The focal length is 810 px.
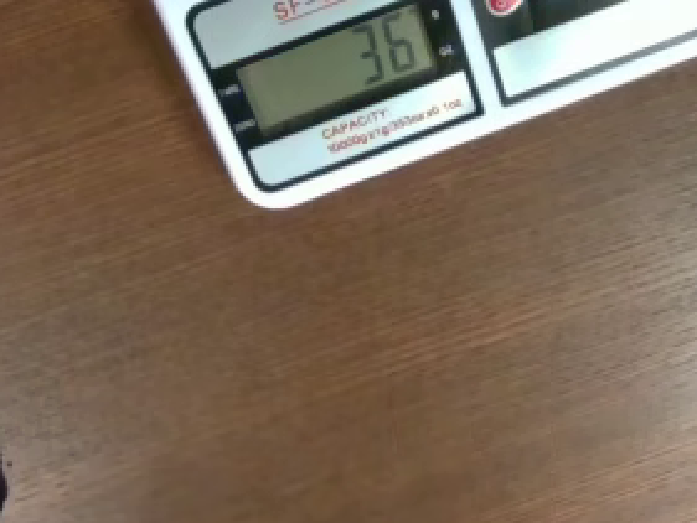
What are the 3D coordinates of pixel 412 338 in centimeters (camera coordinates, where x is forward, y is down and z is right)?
(26.5, 2.5, 2.1)

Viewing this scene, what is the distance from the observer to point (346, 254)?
0.255 m

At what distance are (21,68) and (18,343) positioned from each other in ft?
0.281

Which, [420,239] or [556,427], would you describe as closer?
[420,239]

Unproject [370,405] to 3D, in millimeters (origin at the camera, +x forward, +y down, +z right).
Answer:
(272, 47, 8)

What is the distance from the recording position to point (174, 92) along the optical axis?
23.7 cm

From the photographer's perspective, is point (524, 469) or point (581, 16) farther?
point (524, 469)

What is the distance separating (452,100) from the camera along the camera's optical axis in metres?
0.224

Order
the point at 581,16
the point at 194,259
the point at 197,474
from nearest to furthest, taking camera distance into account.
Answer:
the point at 581,16, the point at 194,259, the point at 197,474

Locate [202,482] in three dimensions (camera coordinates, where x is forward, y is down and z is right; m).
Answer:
(0.279, 0.073, -0.048)

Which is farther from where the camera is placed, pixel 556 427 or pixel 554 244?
pixel 556 427

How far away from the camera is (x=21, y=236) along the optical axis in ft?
0.818

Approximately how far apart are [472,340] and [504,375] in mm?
17

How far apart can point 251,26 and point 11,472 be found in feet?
0.550

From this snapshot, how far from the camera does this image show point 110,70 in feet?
0.769

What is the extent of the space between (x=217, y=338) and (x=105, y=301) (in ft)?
0.119

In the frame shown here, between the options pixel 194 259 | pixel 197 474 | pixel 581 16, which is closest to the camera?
pixel 581 16

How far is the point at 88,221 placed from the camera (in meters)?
0.249

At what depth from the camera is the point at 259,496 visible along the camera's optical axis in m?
0.281

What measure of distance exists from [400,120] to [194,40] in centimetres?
6.0

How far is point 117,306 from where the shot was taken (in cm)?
25.8

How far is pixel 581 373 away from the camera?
0.272 meters

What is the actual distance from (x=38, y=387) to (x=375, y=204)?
122 millimetres
